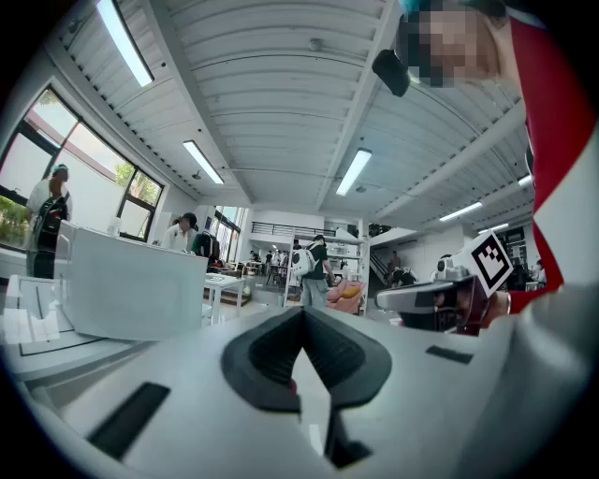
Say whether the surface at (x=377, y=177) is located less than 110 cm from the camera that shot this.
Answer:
nope
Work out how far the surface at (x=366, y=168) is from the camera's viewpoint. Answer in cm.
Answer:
~238.5 cm
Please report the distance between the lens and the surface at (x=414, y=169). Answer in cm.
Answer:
~210.4 cm
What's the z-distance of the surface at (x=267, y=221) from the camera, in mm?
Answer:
~5117 mm
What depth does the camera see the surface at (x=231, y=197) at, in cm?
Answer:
~386.7 cm
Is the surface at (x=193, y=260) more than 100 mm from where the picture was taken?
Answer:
yep
